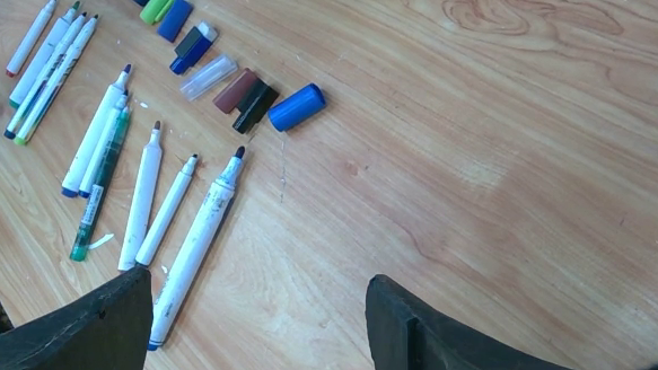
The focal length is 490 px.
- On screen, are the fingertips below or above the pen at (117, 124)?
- The fingertips appear below the pen at (117, 124) in the camera image.
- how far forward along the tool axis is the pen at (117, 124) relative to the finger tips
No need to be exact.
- About 20 centimeters, forward only.
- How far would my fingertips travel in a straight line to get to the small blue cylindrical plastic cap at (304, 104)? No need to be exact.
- 15 centimeters in a straight line.
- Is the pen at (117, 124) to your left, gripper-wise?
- Yes
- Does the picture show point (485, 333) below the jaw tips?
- Yes.
